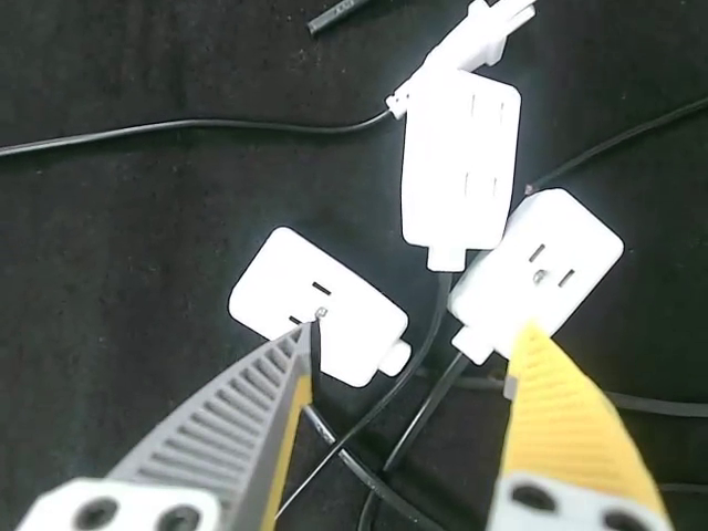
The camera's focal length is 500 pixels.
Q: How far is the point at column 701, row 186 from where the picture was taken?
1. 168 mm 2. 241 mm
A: 1
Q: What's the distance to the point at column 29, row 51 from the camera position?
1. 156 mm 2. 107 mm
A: 1
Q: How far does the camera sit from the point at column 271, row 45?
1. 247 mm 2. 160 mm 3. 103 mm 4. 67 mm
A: 2
